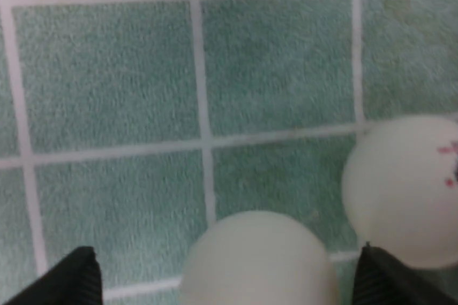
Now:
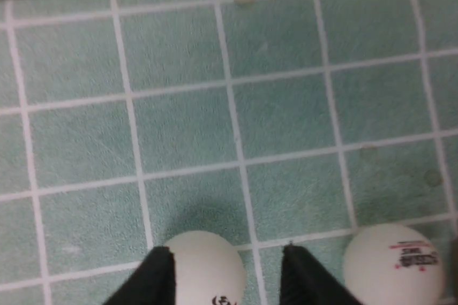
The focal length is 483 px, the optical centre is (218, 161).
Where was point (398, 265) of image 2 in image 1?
[452, 180]
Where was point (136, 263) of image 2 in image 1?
out of view
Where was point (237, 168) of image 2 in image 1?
[185, 3]
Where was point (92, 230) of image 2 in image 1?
out of view
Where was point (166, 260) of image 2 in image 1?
on the gripper
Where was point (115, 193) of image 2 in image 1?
out of view
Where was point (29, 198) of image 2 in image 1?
out of view
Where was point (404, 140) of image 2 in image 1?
out of view
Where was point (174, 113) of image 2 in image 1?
out of view
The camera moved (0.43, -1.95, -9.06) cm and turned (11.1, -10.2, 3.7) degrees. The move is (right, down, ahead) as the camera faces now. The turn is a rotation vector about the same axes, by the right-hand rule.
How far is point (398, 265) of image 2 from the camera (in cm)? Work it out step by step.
Same point in image 1: (452, 180)
Lens distortion: small
Corrected for the turn = (452, 180) rotated by (-11.1, 10.2, -3.7) degrees = (582, 263)
Disparity in x = 582 - 398 = 184 px
Pixels from centre = 582 - 218 = 364 px
Depth = (focal length * move right - pixels from centre * move ahead) / disparity = (483 * 0.43 - 364 * (-9.06)) / 184 = (207.69 - (-3297.84)) / 184 = 3505.53 / 184 = 19.1 cm
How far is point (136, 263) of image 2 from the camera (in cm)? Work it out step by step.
Same point in image 1: out of view, so can't triangulate
Estimated depth ≈ 22.0 cm
